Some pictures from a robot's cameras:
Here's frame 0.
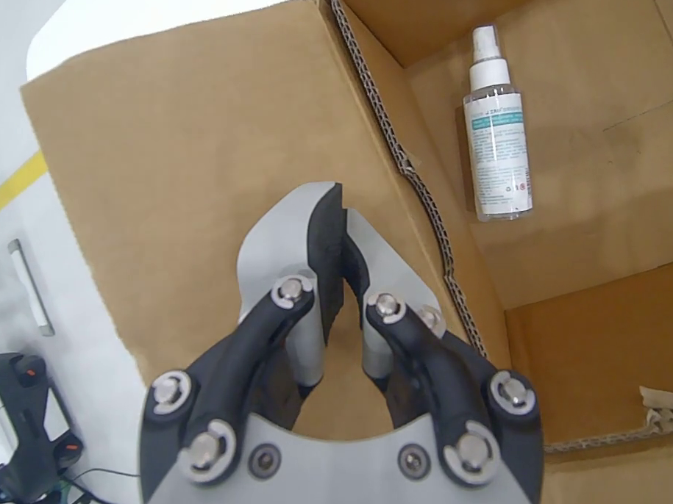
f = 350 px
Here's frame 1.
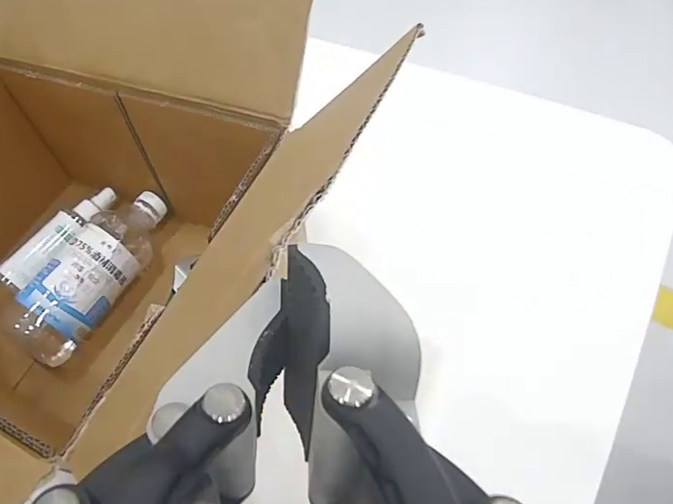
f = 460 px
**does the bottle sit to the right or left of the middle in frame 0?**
right

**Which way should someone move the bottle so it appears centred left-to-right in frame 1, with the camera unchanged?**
right

